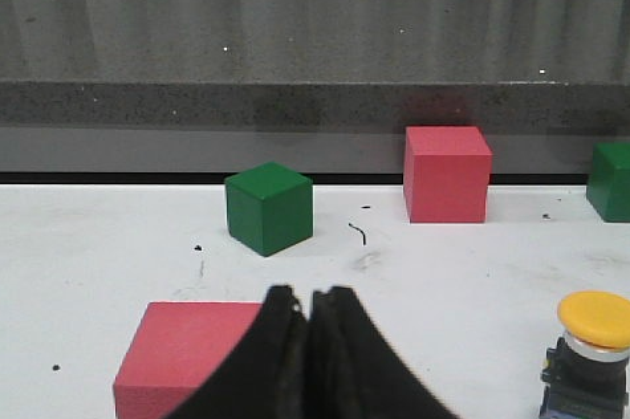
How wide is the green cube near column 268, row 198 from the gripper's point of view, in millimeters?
~64 mm

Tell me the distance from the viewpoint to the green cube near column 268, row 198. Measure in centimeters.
~46.0 cm

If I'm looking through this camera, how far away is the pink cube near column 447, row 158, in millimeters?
~494 mm

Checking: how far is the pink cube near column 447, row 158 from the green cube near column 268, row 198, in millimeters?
~141 mm

